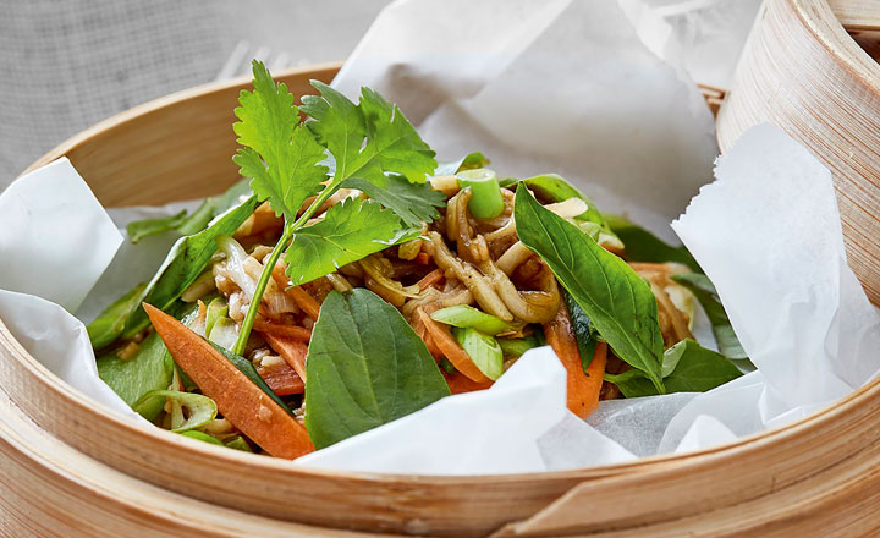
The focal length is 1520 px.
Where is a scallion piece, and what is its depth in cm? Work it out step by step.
Location: (188, 401)
Edges: (142, 396), (215, 415)
Apparent size = √((215 − 142)² + (415 − 396)²) = 75 px
Real size ≈ 1.6 cm
Depth = focal length × real size ÷ apparent size = 1520 × 1.6 ÷ 75 = 32.4 cm
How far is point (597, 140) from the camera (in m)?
0.429
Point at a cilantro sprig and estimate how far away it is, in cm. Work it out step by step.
Location: (308, 174)
Edges: (257, 61), (357, 259)
Apparent size = √((357 − 257)² + (259 − 61)²) = 222 px
Real size ≈ 4.9 cm
Depth = focal length × real size ÷ apparent size = 1520 × 4.9 ÷ 222 = 33.5 cm
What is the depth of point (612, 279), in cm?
33.6
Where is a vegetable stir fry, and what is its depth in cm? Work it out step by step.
Location: (391, 287)
Edges: (93, 322), (709, 287)
Apparent size = √((709 − 93)² + (322 − 287)²) = 617 px
Real size ≈ 13.6 cm
Depth = focal length × real size ÷ apparent size = 1520 × 13.6 ÷ 617 = 33.5 cm
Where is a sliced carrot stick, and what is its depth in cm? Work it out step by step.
Location: (232, 390)
Edges: (143, 306), (301, 455)
Apparent size = √((301 − 143)² + (455 − 306)²) = 217 px
Real size ≈ 4.6 cm
Depth = focal length × real size ÷ apparent size = 1520 × 4.6 ÷ 217 = 32.2 cm
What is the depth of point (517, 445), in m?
0.280
